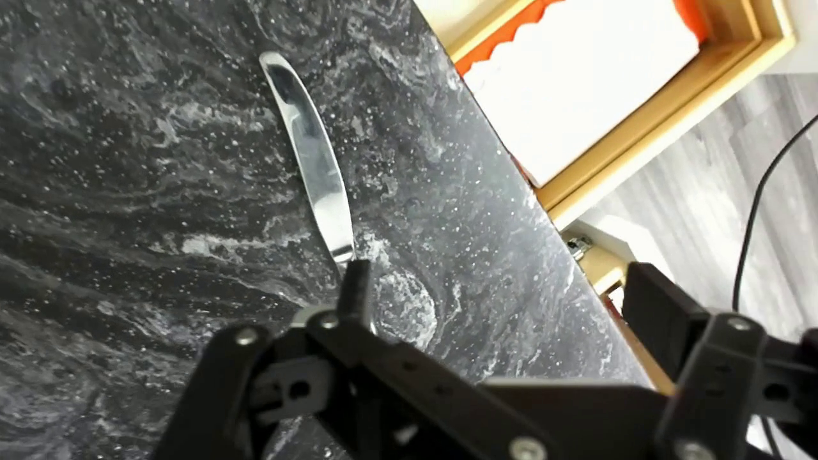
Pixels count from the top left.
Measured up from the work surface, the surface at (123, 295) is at 0 millimetres.
